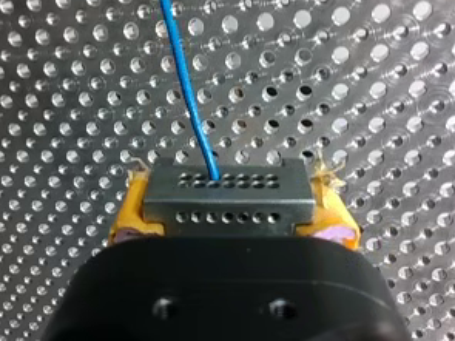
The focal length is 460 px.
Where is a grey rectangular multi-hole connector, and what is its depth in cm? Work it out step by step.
Pixel: (256, 202)
Opposite edges: (145, 197), (312, 197)
Span in pixels = 312 − 145 = 167 px
Actual span ≈ 4.2 cm
Distance from the camera = focal length × actual span ÷ span in pixels = 460 × 4.2 ÷ 167 = 11.6 cm
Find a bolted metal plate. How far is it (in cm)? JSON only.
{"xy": [381, 68], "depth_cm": 25.0}
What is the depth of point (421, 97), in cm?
25.1
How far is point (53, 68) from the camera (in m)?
0.300
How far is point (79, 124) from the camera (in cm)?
30.8
